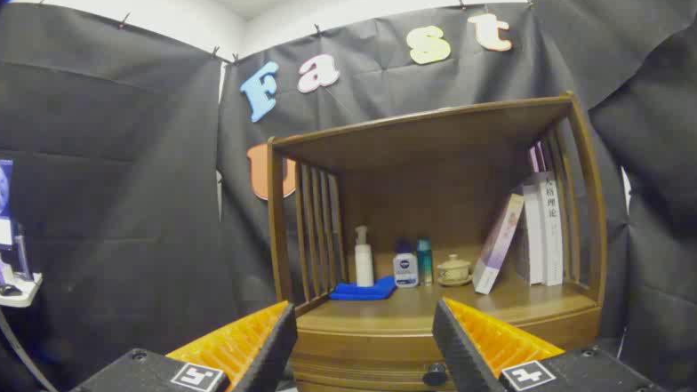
Range to the point at (x=358, y=213) (metres)? Answer in a sentence.
The depth of the point at (x=358, y=213) is 0.820 metres.
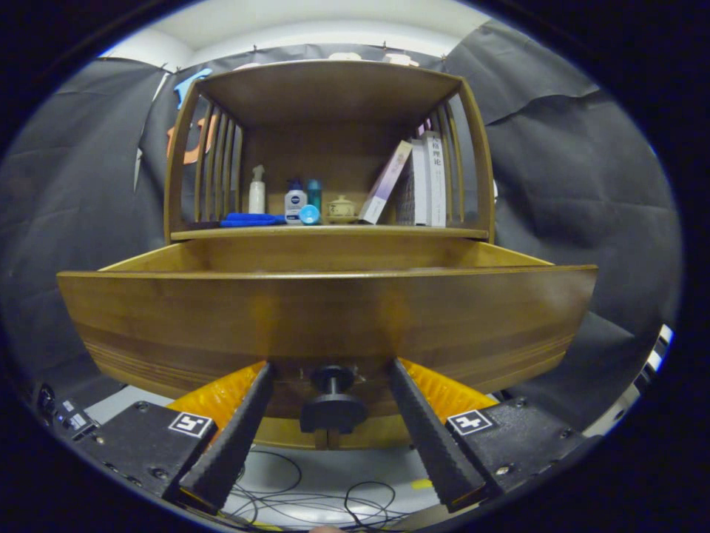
Range to the shelf near (x=327, y=230) (metres)? Answer in a sentence.
The depth of the shelf near (x=327, y=230) is 0.332 metres.
